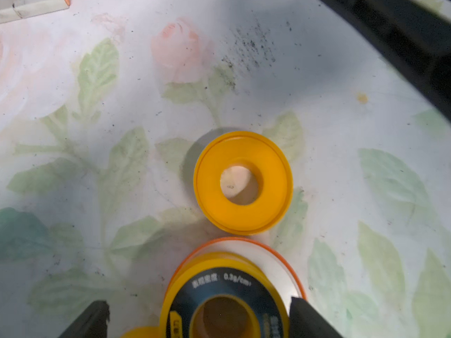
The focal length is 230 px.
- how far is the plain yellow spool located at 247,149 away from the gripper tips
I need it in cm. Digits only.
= 7.8
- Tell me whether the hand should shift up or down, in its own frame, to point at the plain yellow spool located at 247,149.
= up
